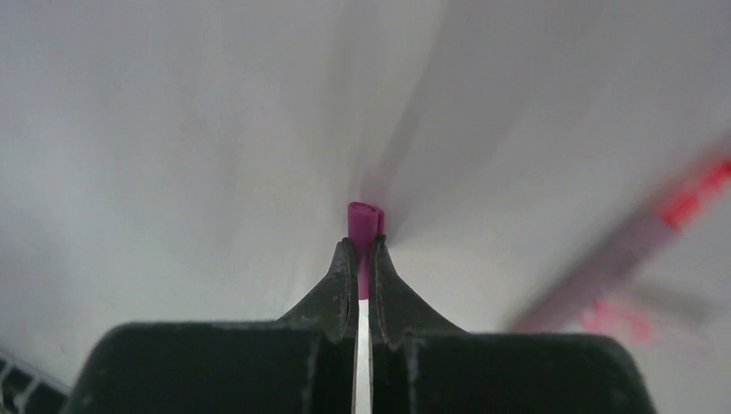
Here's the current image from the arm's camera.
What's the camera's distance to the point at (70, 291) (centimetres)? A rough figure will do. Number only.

23

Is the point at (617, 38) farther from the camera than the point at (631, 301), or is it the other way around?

point at (631, 301)

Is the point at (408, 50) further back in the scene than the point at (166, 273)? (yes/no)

No

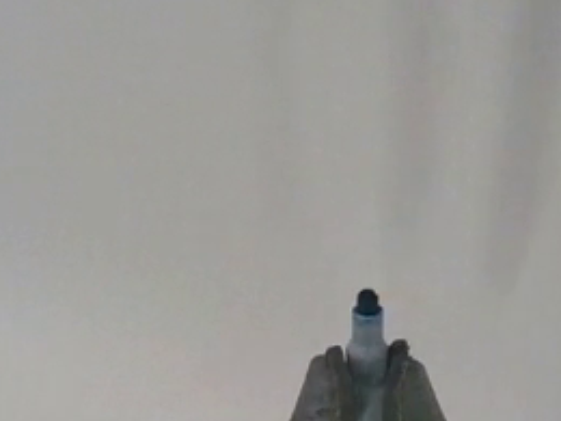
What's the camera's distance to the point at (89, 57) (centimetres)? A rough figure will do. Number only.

22

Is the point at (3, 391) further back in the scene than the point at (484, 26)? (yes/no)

Yes

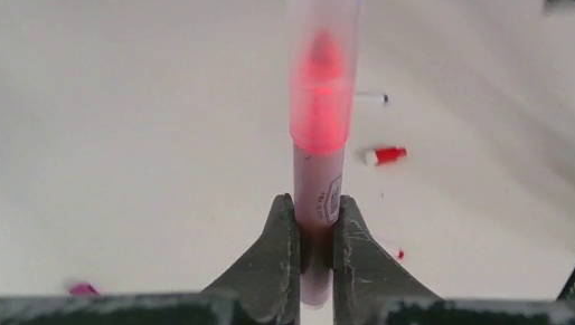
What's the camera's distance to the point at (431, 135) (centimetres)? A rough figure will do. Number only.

50

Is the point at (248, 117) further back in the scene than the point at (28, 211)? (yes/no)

Yes

